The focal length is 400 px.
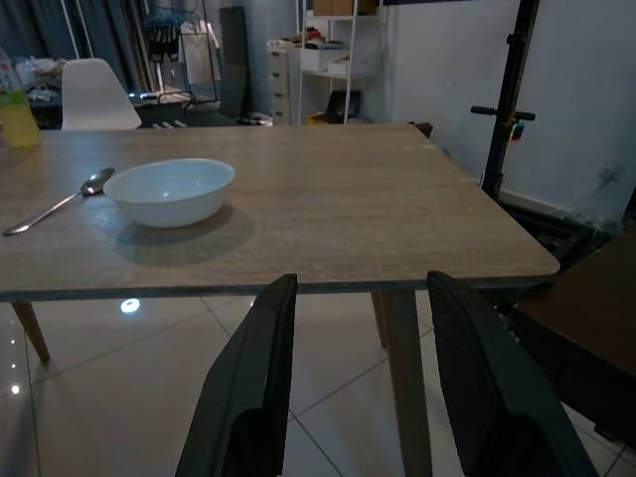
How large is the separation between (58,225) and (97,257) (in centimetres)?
10.7

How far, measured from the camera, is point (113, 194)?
1.409 ft

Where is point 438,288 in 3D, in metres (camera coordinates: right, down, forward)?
(0.030, 0.013, 0.102)

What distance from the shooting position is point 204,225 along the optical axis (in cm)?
46.0

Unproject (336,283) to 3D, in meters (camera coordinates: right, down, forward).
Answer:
(0.016, 0.040, 0.360)

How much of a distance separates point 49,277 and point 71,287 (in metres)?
0.033

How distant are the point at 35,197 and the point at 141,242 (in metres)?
0.227

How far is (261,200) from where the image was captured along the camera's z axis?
523mm

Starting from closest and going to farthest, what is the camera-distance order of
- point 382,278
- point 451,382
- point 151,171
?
point 451,382 → point 382,278 → point 151,171

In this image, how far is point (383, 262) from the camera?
15.34 inches

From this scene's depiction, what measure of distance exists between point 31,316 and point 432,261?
3.716 feet

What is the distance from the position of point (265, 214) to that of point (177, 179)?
125mm

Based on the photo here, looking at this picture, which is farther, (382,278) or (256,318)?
(382,278)

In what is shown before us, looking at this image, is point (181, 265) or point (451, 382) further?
point (181, 265)

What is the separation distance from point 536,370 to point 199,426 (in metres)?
0.058

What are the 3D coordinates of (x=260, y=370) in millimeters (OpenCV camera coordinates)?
(-10, 23, 71)

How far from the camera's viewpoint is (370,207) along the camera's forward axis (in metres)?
0.509

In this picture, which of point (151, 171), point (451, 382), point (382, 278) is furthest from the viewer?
point (151, 171)

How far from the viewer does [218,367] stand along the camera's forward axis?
0.250ft

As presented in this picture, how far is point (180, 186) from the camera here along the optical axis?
0.512 metres

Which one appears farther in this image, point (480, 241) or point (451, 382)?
point (480, 241)

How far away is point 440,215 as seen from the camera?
1.619ft

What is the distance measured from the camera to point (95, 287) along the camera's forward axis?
13.75 inches
